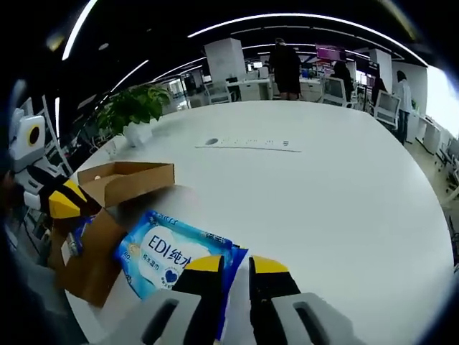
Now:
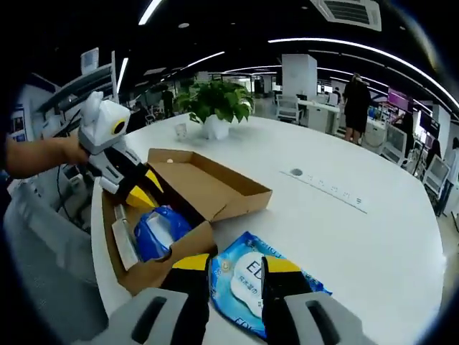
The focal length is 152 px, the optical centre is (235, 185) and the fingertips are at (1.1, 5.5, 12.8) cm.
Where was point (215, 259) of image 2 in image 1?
[121, 245]
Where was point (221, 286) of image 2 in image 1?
[134, 270]
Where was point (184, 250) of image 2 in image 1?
[93, 242]
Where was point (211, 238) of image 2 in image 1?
[120, 226]
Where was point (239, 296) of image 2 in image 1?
[146, 276]
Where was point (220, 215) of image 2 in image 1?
[110, 199]
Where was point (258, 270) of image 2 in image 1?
[158, 244]
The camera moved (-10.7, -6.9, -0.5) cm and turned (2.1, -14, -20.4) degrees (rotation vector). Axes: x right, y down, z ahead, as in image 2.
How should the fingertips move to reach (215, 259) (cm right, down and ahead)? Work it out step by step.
Match in image 1: (121, 245)
Lens distortion: too large to triangulate
Estimated depth ≈ 19.3 cm
Right of the camera ≈ -2.8 cm
Down from the camera ≈ 10.4 cm
From the fingertips = (right, down, depth) - fingertips = (-2.8, 10.4, 19.3) - (1.1, 5.5, 12.8) = (-3.9, 4.9, 6.5) cm
Is that point where the fingertips would close? no
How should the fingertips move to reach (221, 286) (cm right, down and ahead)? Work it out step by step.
Match in image 1: (134, 270)
Lens distortion: too large to triangulate
Estimated depth ≈ 17.4 cm
Right of the camera ≈ -1.9 cm
Down from the camera ≈ 13.8 cm
From the fingertips = (right, down, depth) - fingertips = (-1.9, 13.8, 17.4) - (1.1, 5.5, 12.8) = (-3.0, 8.3, 4.6) cm
Is that point where the fingertips would close? no
